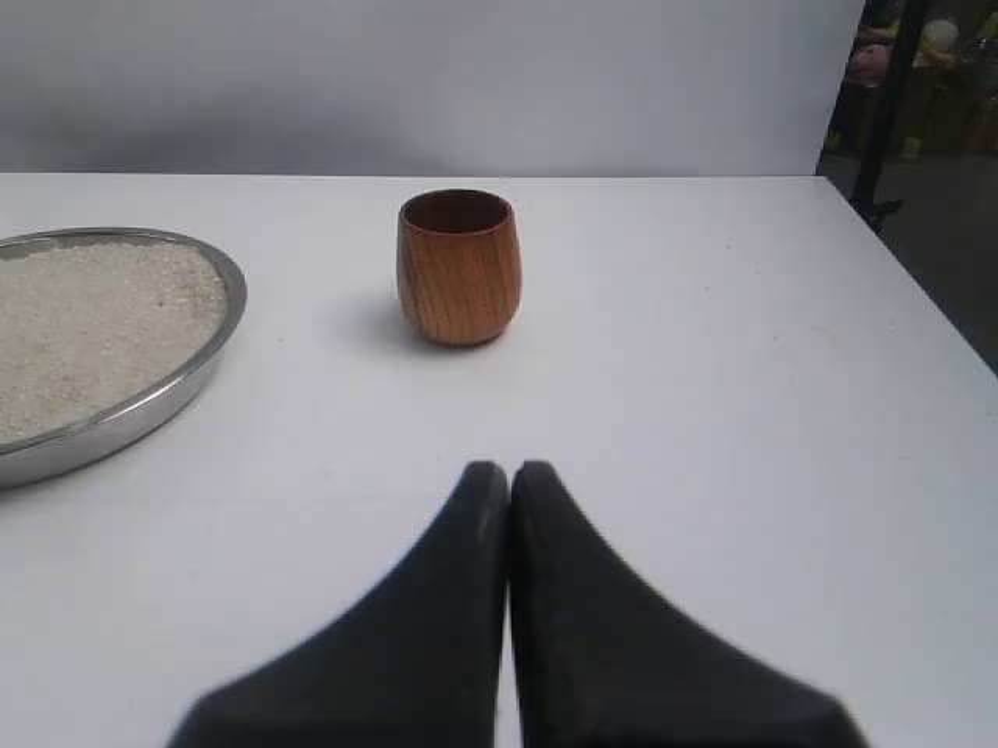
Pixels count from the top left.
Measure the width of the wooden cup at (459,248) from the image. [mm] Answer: Approximately 73 millimetres.
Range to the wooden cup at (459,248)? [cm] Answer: Around 41.7 centimetres.
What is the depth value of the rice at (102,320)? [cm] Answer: Roughly 45.8 centimetres.
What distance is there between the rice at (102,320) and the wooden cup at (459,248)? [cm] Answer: About 22.0 centimetres, straight-line.
